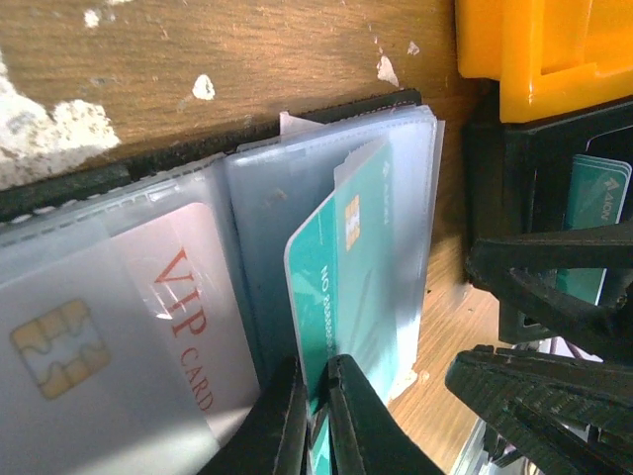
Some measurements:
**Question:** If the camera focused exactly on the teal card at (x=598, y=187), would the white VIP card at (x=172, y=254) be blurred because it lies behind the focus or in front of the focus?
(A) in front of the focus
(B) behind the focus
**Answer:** A

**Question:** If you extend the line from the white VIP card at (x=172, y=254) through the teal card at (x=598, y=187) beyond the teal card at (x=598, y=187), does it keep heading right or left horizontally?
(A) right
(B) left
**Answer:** A

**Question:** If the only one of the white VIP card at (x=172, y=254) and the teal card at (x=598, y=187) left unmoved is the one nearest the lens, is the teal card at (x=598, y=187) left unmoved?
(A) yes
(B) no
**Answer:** B

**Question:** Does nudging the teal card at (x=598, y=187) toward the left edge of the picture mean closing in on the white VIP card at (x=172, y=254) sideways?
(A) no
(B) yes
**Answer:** B

